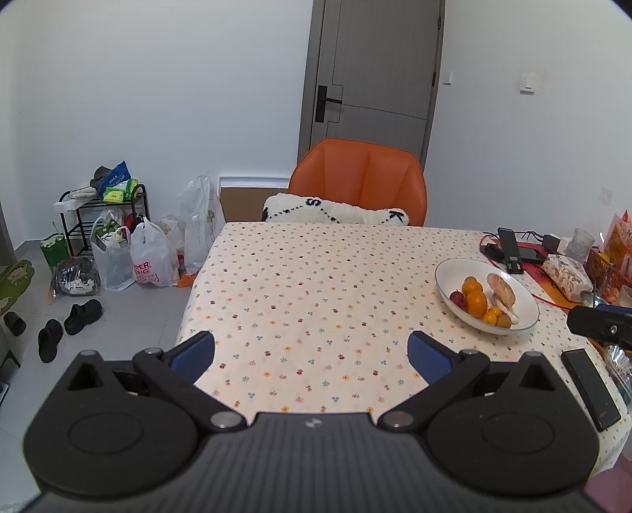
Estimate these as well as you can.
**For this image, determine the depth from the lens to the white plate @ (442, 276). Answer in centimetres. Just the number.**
47.7

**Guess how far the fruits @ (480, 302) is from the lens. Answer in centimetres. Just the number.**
40.3

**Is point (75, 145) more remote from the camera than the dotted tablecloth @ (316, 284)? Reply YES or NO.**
YES

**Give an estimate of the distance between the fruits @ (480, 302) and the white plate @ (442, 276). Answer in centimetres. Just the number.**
9.0

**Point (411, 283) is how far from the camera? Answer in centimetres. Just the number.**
49.9

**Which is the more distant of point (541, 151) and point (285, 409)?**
point (541, 151)

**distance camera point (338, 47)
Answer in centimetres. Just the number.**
141.6

